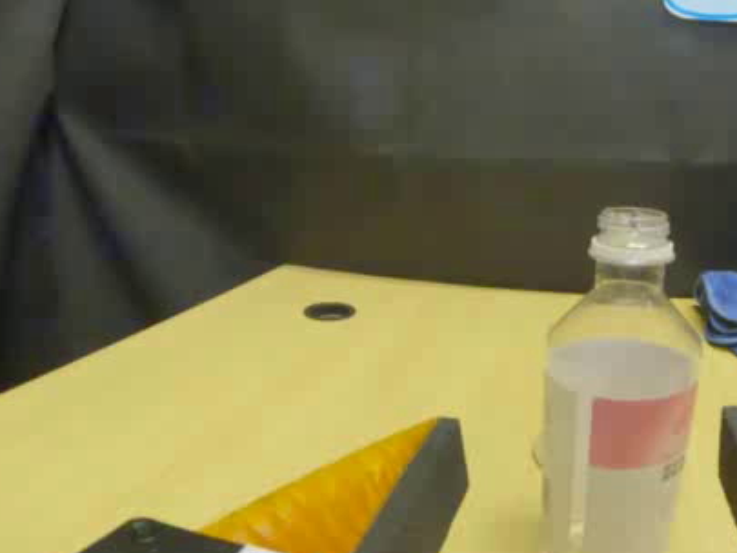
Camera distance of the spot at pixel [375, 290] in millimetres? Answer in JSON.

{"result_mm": 715}

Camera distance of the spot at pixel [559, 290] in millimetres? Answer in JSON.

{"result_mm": 659}

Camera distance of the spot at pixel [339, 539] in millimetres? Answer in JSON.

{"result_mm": 104}

